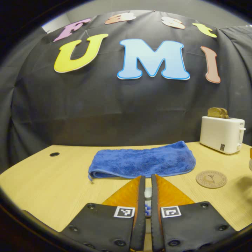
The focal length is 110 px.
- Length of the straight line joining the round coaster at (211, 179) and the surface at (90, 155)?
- 50.3cm
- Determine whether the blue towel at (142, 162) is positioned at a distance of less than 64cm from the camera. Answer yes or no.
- Yes
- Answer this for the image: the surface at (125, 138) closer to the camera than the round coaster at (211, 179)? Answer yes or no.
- No
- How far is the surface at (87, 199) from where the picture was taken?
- 20.4cm
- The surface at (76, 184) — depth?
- 26.9cm
